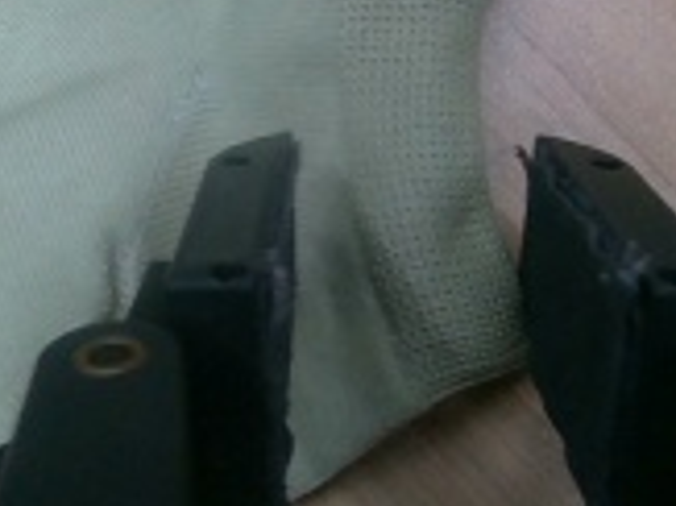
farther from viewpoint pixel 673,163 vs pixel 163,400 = Pixel 673,163
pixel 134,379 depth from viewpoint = 7 centimeters
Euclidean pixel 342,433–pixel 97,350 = 4 centimeters
